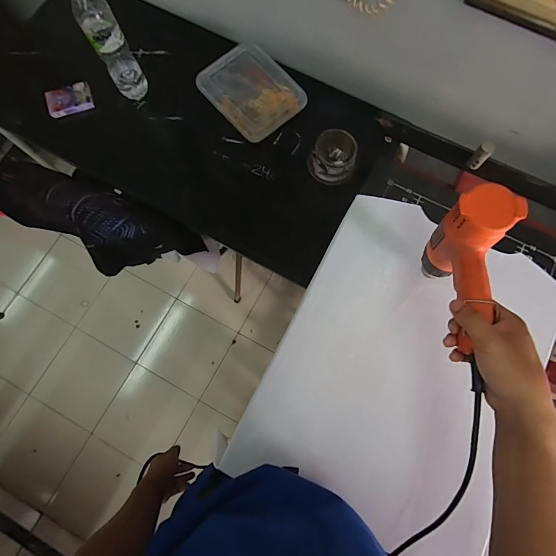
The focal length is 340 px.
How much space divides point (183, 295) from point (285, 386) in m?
1.130

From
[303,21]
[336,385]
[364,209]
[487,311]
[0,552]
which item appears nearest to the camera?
[487,311]

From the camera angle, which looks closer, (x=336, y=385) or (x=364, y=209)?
(x=336, y=385)

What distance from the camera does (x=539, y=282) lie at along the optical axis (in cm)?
57.8

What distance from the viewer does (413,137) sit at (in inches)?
25.28

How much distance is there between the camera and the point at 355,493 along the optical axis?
0.507 metres

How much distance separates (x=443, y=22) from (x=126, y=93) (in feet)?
2.210

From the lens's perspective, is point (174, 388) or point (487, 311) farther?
point (174, 388)

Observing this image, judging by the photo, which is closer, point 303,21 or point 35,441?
point 303,21

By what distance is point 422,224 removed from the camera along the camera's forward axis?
0.601 m

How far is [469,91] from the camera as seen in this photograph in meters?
0.677

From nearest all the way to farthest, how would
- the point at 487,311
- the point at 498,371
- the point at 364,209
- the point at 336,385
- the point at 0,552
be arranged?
the point at 498,371, the point at 487,311, the point at 336,385, the point at 364,209, the point at 0,552

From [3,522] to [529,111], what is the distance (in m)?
2.137

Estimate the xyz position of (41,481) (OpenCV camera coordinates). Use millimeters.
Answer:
(-960, 831, 1432)

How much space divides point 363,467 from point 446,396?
0.170 metres

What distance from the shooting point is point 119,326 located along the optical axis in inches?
60.76

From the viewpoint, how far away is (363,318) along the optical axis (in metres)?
0.576

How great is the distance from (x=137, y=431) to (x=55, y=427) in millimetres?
377

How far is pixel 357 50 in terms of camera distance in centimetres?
74.3

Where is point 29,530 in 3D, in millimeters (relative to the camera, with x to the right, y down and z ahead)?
(-963, 984, 1370)

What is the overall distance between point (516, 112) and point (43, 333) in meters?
1.852

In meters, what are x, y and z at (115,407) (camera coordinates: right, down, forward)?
(-0.669, 0.539, 1.447)

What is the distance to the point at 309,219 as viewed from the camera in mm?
834
